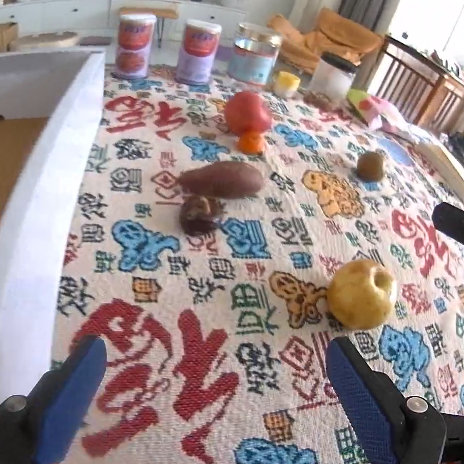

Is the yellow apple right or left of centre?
right
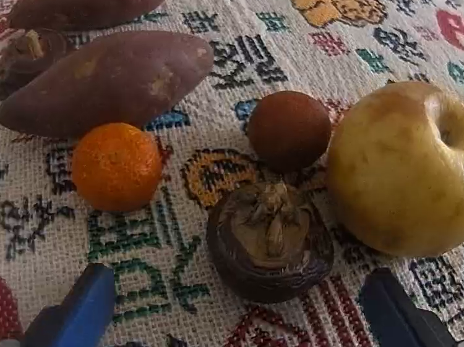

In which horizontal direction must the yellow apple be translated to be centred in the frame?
left
